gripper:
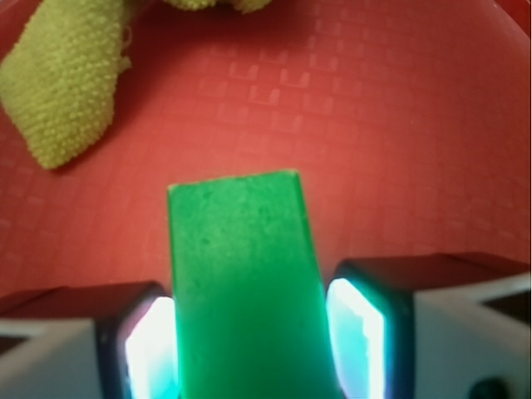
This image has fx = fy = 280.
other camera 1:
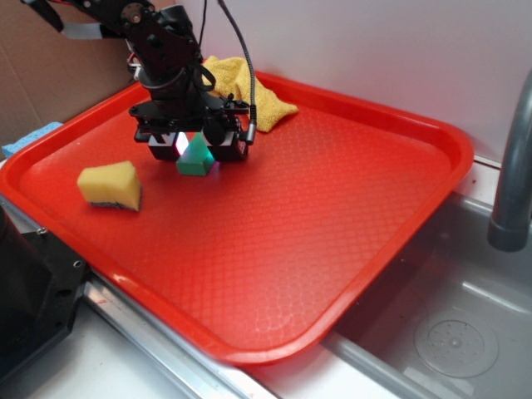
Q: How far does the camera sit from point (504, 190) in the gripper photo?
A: 75 millimeters
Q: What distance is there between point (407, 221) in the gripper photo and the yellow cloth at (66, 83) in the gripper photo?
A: 95 millimeters
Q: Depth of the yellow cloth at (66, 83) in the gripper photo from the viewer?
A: 64 millimeters
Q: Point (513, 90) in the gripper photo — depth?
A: 86 millimeters
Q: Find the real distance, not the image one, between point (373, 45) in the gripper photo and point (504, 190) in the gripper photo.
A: 62 millimeters
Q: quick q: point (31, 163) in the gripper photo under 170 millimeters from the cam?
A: Yes
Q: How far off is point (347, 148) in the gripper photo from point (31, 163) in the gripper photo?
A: 93 millimeters
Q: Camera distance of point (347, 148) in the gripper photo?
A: 78 millimeters
